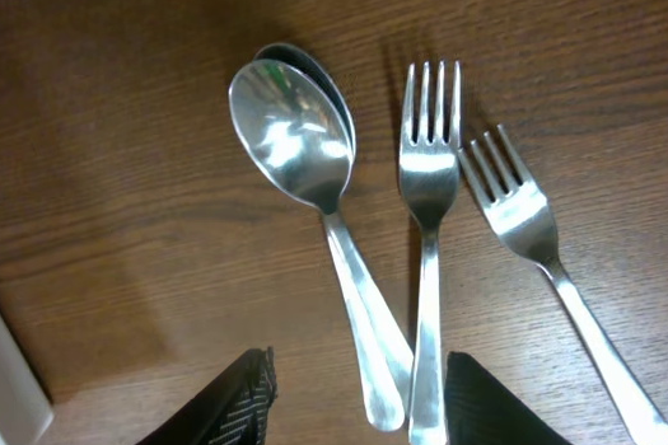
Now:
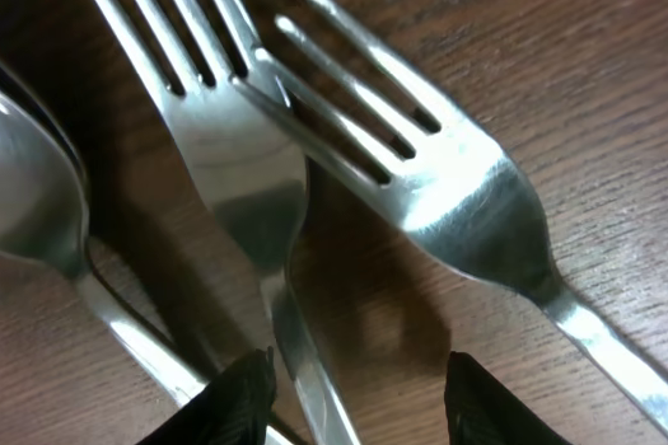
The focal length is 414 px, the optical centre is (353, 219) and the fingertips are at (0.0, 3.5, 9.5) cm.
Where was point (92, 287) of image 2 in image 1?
[334, 219]
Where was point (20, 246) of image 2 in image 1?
[313, 193]
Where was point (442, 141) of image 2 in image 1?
[523, 190]
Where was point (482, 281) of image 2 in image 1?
[523, 259]
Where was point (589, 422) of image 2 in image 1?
[556, 347]
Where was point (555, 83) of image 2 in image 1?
[574, 175]
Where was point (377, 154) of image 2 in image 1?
[496, 190]
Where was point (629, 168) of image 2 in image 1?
[597, 219]
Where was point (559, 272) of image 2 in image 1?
[559, 262]
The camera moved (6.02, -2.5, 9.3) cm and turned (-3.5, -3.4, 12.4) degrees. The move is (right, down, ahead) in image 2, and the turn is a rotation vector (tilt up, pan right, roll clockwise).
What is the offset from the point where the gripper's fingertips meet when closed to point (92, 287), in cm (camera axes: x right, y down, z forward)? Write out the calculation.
In image 1: (334, 219)
Lens distortion: small
With the camera's turn undone = (334, 219) rotated by (3.5, 3.4, -12.4) degrees = (356, 195)
Disparity in x = 356 - 92 = 264 px
Pixels from centre = 356 - 353 = 3 px
Depth = (focal length · move right - pixels from centre · move ahead) / disparity = (414 · 6.02 - 3 · 9.3) / 264 = (2492.28 - 27.9) / 264 = 2464.38 / 264 = 9.3 cm
Right of the camera = (x - centre x) · depth / focal length = (92 - 353) · 9.3 / 414 = -5.9 cm
Down from the camera = (y - centre y) · depth / focal length = (287 - 219) · 9.3 / 414 = 1.5 cm
From the fingertips = (right, down, depth) - fingertips = (-5.9, 1.5, 9.3) - (0.0, 3.5, 9.5) = (-5.9, -2.0, -0.2) cm
Is that point where the fingertips would close? no
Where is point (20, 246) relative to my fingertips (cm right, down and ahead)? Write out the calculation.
In image 1: (313, 193)
Lens distortion: small
With the camera's turn undone = (313, 193) rotated by (3.5, 3.4, -12.4) degrees = (330, 174)
Disparity in x = 330 - 20 = 310 px
Pixels from centre = 330 - 353 = -23 px
Depth = (focal length · move right - pixels from centre · move ahead) / disparity = (414 · 6.02 - (-23) · 9.3) / 310 = (2492.28 - (-213.9)) / 310 = 2706.18 / 310 = 8.7 cm
Right of the camera = (x - centre x) · depth / focal length = (20 - 353) · 8.7 / 414 = -7.0 cm
Down from the camera = (y - centre y) · depth / focal length = (246 - 219) · 8.7 / 414 = 0.6 cm
From the fingertips = (right, down, depth) - fingertips = (-7.0, 0.6, 8.7) - (0.0, 3.5, 9.5) = (-7.0, -2.9, -0.8) cm
Is that point where the fingertips would close? no
